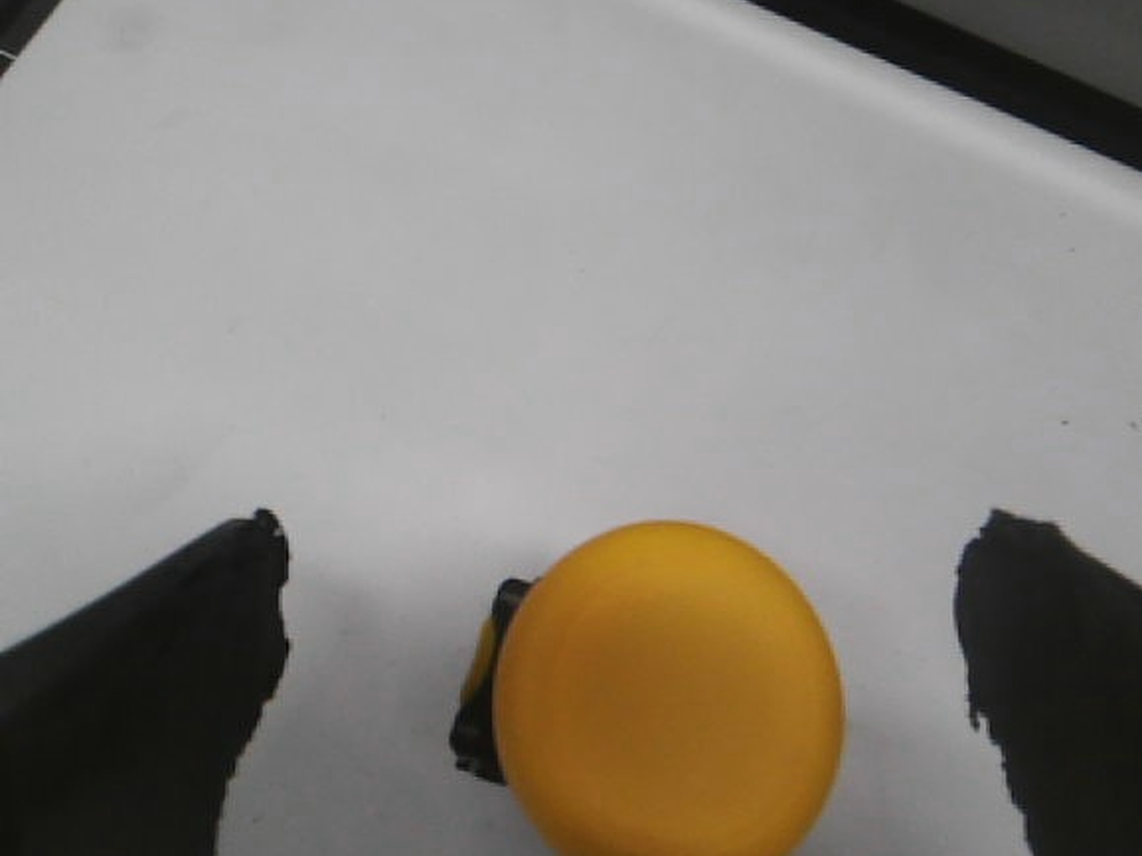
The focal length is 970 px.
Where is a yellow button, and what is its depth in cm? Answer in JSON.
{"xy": [668, 690], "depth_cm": 10.5}
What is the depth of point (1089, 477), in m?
0.210
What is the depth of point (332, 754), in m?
0.163
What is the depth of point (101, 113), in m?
0.195
